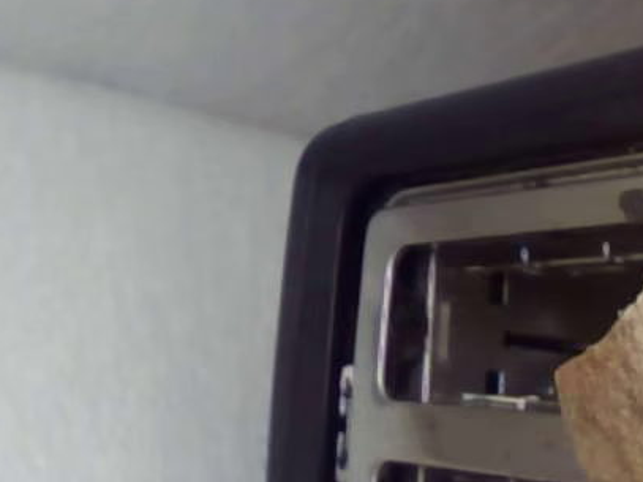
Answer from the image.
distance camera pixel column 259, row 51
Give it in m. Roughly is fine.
Somewhere near 0.57 metres.

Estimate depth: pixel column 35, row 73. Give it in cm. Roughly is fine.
I'd estimate 55 centimetres.

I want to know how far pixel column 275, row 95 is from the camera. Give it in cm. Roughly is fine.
It's 60 centimetres away.

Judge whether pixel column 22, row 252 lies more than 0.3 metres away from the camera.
yes

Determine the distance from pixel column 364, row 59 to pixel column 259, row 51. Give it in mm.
Just about 54 millimetres.

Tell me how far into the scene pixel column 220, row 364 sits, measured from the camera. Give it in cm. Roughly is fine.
Roughly 55 centimetres from the viewpoint.

